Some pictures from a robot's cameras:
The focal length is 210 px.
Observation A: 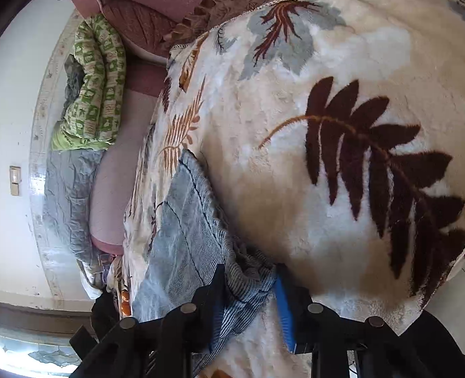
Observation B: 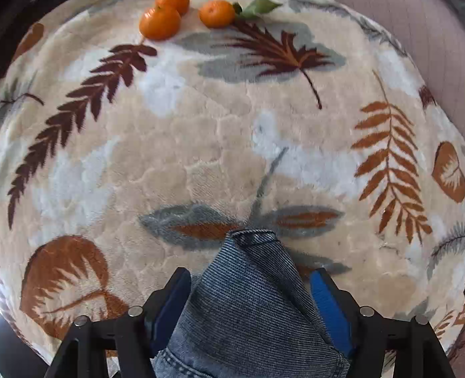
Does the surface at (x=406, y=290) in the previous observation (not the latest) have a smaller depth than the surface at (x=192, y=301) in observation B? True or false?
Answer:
True
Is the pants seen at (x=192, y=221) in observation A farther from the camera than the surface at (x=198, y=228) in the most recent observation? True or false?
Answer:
True
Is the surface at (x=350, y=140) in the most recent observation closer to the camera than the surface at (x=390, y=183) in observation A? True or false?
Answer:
False
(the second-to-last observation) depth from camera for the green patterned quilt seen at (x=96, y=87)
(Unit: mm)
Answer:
443
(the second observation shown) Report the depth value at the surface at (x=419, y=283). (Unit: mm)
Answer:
149
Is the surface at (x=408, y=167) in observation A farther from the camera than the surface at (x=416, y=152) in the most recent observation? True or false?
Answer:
False
